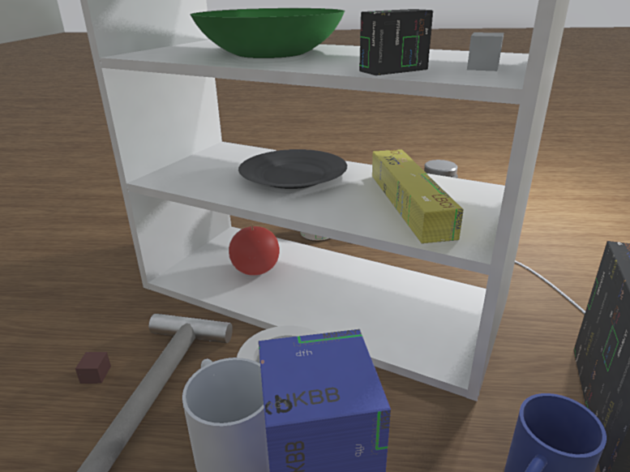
Input: How far does the camera sit from the bowl at pixel (x=268, y=30)?
A) 232 cm B) 110 cm C) 52 cm
Output: C
Input: How far is the block at pixel (x=485, y=51) from where the picture was taken?
A) 10 cm B) 5 cm C) 22 cm D) 47 cm
Output: D
Input: Estimate the distance that separates the surface at (x=285, y=236) and the surface at (x=472, y=371).
A) 12 cm B) 47 cm C) 94 cm D) 23 cm
Output: B
Input: Can you measure the surface at (x=235, y=220) to the block at pixel (x=485, y=51)?
A) 29 cm B) 63 cm C) 135 cm
Output: B
